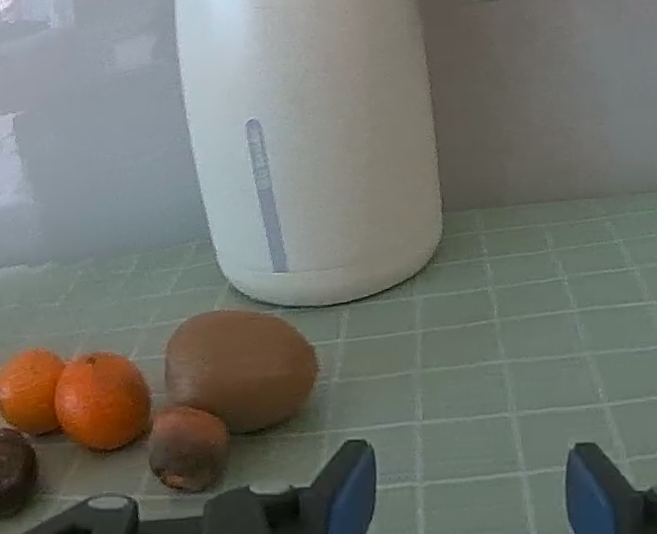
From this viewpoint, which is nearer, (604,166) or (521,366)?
(521,366)

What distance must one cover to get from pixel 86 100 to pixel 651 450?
0.423 metres

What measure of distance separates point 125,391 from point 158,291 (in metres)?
0.145

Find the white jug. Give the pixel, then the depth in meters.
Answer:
(310, 58), 0.333 meters

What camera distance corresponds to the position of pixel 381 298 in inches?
15.08

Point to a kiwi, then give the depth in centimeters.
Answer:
(240, 370), 28.4 centimeters

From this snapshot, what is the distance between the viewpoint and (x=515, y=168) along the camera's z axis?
0.471m

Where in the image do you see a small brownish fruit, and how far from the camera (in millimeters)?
(189, 450), 265 millimeters

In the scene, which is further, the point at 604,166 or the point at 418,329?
the point at 604,166

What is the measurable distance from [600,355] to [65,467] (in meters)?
0.238

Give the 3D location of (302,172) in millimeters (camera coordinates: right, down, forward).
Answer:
(-13, -45, 351)

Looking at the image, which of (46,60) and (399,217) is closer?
(399,217)

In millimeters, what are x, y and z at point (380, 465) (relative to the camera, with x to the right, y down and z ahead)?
(18, 74, 271)

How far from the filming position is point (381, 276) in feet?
1.245

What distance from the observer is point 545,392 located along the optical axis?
0.951ft

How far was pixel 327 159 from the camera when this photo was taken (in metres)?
0.350

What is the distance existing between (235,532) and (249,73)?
0.929 ft

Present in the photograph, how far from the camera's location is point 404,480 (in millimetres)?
261

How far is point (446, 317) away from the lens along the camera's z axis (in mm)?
355

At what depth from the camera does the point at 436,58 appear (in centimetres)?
44.8
